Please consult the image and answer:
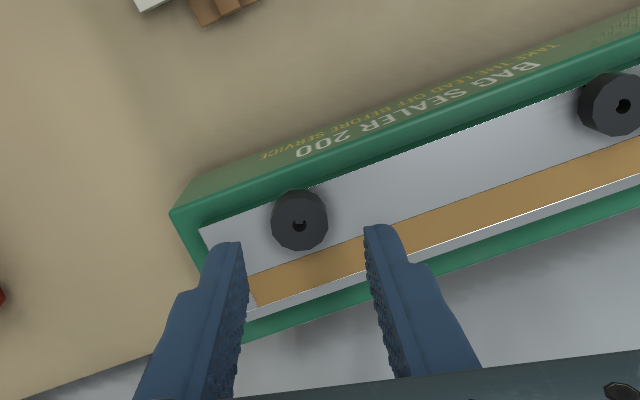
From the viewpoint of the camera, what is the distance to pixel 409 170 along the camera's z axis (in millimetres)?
227

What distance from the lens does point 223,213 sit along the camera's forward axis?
24.1 centimetres

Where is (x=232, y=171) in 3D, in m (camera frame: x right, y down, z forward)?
(-0.049, -0.016, 0.267)

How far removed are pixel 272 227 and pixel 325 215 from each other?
0.082ft

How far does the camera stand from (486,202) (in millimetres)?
234

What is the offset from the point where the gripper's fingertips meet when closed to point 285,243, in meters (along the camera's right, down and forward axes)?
(-0.011, 0.000, 0.058)

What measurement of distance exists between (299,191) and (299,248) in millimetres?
27

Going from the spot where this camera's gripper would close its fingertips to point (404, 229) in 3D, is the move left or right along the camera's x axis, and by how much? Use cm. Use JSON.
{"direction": "right", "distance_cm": 4.7}

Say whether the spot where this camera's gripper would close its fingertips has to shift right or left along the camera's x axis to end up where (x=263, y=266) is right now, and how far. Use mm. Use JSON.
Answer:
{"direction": "left", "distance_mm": 24}

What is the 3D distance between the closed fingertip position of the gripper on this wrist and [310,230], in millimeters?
56

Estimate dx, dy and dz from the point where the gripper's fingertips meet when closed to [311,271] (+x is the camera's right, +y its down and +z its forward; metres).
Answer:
(0.001, 0.017, 0.081)

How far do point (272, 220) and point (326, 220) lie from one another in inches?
0.97

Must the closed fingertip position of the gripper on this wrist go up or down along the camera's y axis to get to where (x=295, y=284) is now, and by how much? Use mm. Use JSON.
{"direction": "down", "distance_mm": 24}

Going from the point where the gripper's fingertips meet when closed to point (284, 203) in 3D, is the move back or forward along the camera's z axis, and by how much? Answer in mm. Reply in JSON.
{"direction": "forward", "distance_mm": 51}

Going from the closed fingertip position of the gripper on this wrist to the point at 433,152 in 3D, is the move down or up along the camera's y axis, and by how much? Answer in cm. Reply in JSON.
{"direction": "up", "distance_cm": 4.3}

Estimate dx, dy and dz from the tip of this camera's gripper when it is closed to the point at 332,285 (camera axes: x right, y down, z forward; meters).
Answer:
(0.012, 0.024, 0.085)

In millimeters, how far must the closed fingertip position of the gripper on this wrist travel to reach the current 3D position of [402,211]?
87

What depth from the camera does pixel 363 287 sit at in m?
0.260

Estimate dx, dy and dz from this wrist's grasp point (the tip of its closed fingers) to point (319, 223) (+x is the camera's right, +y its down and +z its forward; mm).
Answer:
(5, -9, 55)

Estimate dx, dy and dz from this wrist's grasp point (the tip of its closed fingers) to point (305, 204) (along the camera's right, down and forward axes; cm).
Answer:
(-0.1, -1.8, 5.1)
